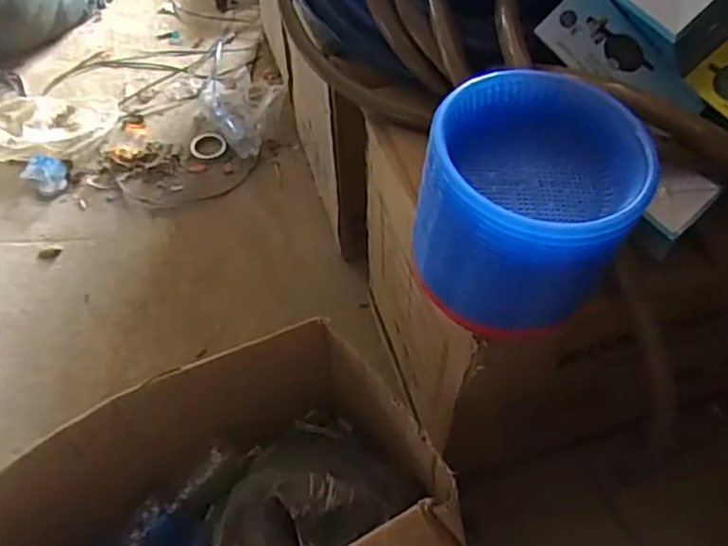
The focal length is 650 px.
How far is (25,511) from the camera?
0.721 meters

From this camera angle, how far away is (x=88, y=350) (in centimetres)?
114.3

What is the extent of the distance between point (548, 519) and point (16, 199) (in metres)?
1.178

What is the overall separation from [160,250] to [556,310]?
0.918 metres

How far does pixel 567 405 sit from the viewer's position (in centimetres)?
100.1

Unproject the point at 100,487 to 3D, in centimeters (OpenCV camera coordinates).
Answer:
(-31.2, 25.5, 80.1)

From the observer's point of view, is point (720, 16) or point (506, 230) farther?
point (720, 16)

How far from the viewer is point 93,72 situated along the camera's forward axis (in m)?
1.615

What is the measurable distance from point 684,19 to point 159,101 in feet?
4.080

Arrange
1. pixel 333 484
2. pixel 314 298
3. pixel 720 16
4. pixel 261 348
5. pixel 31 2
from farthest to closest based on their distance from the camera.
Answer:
pixel 31 2 → pixel 314 298 → pixel 261 348 → pixel 333 484 → pixel 720 16

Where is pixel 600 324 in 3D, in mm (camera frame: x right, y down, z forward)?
(262, 57, 709)

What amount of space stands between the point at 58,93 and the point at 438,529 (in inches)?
53.87

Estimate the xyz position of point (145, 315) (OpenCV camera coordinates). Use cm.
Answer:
(-38.8, 7.5, 119.8)

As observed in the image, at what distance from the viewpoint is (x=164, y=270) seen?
126.4 centimetres

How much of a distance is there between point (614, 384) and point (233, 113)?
963 millimetres

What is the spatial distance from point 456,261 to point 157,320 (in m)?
0.797

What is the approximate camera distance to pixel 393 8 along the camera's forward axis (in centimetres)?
76.4

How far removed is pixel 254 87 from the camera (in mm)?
1562

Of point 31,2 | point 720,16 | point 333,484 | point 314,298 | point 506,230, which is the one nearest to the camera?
point 506,230

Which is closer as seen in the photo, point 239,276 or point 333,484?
point 333,484

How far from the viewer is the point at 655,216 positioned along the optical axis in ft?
1.994

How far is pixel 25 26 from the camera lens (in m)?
1.569

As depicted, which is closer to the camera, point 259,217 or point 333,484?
point 333,484
